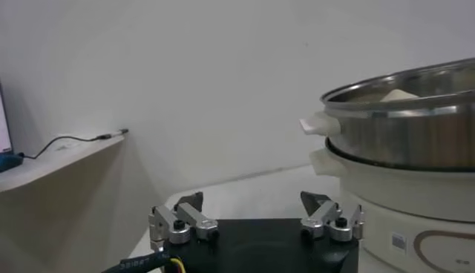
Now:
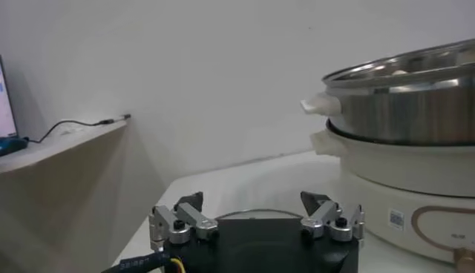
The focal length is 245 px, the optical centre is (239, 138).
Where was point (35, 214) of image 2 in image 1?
[28, 230]
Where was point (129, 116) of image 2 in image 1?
[127, 130]
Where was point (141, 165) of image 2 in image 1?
[138, 179]
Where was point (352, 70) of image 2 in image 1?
[350, 88]
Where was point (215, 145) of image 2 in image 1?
[213, 160]
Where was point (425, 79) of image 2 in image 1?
[424, 104]
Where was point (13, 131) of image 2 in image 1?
[8, 146]
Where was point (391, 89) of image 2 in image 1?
[390, 113]
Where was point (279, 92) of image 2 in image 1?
[277, 107]
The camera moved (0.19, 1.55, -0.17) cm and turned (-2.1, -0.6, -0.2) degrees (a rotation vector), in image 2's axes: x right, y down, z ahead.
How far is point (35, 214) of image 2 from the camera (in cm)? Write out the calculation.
Same point in image 1: (28, 230)
Lens distortion: small
Corrected for the turn = (28, 230) rotated by (2.1, 0.6, 0.2) degrees = (35, 218)
Parallax in y = 218 − 214 = 4 px, too small to triangulate
Depth by eye ≈ 83.4 cm
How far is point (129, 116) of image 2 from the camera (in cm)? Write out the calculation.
Same point in image 1: (127, 130)
Lens distortion: small
Corrected for the turn = (127, 130) rotated by (2.1, 0.6, 0.2) degrees = (130, 121)
Parallax in y = 121 − 116 = 5 px, too small to triangulate
Depth by eye ≈ 70.8 cm
